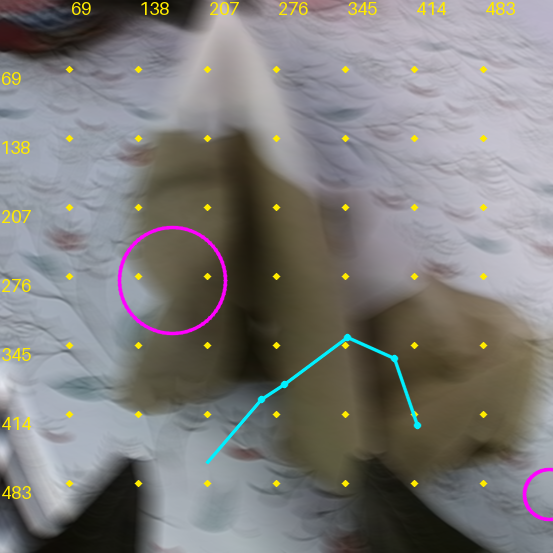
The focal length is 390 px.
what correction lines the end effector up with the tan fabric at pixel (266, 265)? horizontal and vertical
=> right: 0.2 in; up: 1.4 in
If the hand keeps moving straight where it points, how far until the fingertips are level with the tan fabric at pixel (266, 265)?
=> approx. 2.2 in
